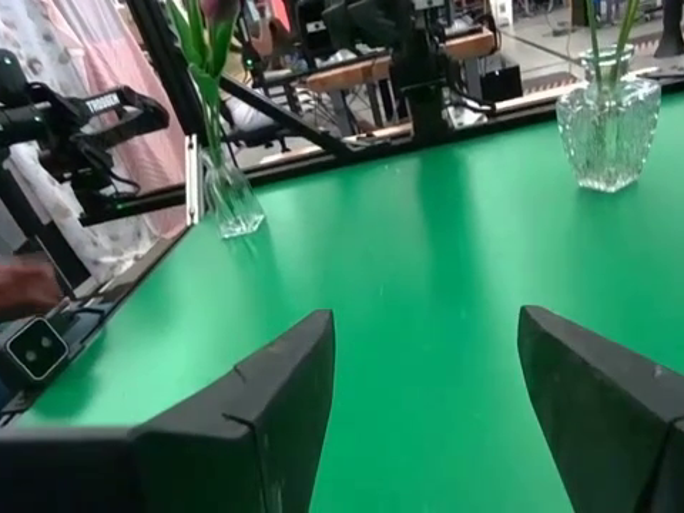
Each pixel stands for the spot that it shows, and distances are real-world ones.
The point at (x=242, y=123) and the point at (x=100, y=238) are 1179 mm apart.
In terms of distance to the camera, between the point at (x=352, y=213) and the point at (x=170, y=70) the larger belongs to the point at (x=170, y=70).
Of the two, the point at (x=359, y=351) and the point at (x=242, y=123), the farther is the point at (x=242, y=123).
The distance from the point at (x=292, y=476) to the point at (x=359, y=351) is 267 mm.
